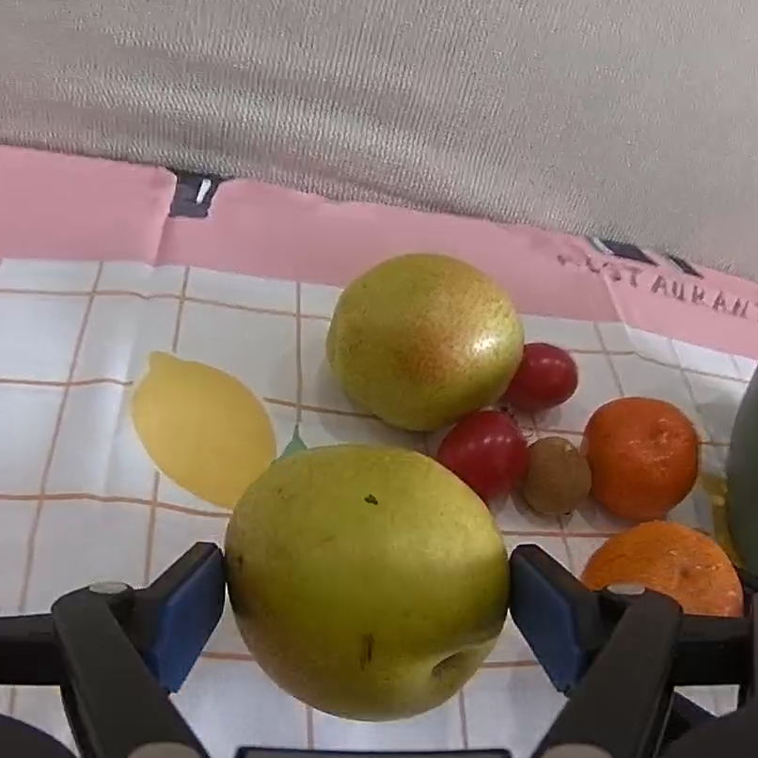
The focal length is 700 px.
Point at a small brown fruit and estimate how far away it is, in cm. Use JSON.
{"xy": [559, 478], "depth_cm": 24.0}
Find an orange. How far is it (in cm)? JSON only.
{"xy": [642, 448], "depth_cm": 23.7}
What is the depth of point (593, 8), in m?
0.348
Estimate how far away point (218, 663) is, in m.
0.185
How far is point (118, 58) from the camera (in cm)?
33.3
